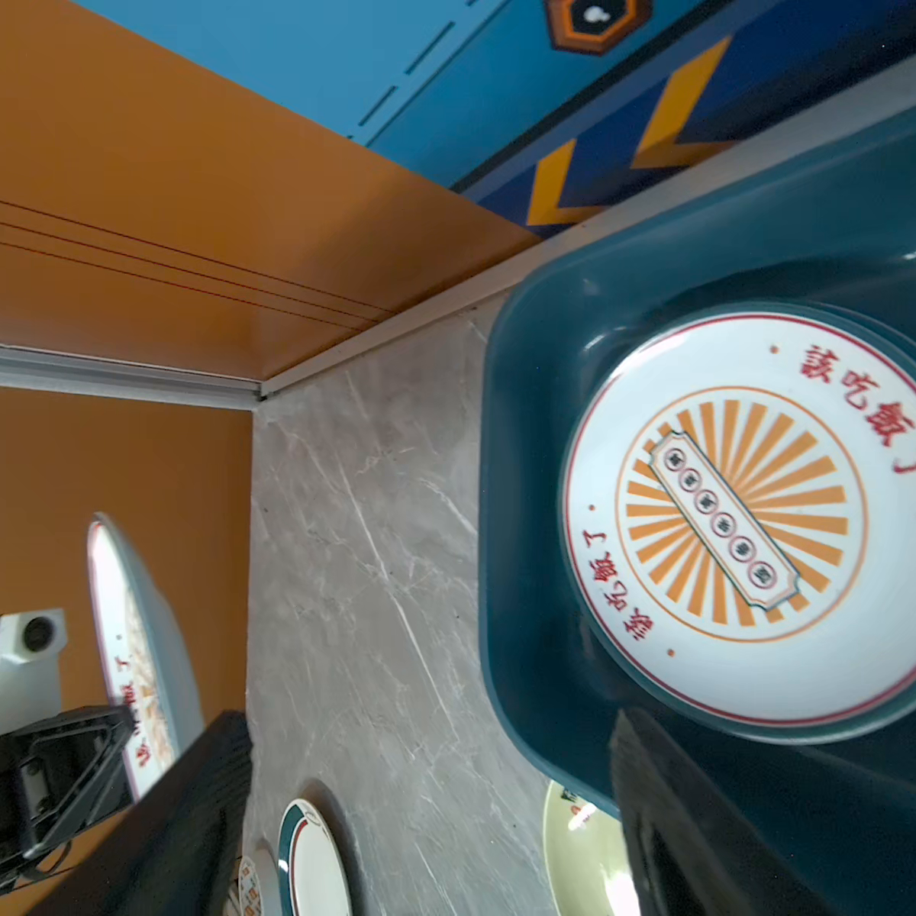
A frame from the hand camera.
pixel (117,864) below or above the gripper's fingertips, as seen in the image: below
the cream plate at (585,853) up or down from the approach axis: down
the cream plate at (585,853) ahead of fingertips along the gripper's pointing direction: 11.4 cm
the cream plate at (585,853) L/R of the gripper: right
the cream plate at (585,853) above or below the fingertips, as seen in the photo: below
